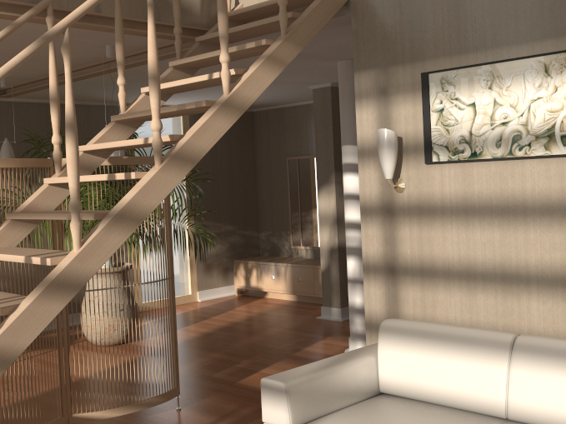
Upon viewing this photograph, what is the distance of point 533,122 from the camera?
11.4 feet

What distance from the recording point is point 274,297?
29.8ft

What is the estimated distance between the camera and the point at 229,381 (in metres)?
5.47

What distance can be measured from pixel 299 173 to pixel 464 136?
557cm

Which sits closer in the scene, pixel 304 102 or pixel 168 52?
pixel 168 52

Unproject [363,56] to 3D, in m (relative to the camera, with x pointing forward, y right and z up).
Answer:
(4.21, 0.46, 0.89)

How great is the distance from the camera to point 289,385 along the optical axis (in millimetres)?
3247

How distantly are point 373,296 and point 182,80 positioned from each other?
5.34 feet

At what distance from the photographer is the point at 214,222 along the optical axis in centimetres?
937

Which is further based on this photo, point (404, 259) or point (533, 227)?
point (404, 259)

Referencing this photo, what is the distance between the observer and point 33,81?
22.4ft

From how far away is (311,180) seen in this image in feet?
30.0

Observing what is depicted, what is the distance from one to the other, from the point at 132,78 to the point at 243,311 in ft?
9.96

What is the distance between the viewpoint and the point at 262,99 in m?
8.64

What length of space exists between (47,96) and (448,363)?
547 centimetres

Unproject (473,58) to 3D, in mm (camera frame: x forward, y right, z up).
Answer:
(3697, 967, 777)

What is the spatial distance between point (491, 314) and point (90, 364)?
3.70m

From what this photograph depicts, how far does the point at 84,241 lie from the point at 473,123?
1972 mm

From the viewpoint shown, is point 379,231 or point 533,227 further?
point 379,231

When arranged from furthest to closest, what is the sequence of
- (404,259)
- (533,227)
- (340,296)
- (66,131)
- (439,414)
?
(340,296) > (404,259) > (533,227) > (439,414) > (66,131)

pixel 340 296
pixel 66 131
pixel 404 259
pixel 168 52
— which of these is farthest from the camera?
pixel 340 296

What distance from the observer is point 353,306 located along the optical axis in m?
6.06

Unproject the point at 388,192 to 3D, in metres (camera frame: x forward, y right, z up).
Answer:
(4.14, 0.59, 0.11)
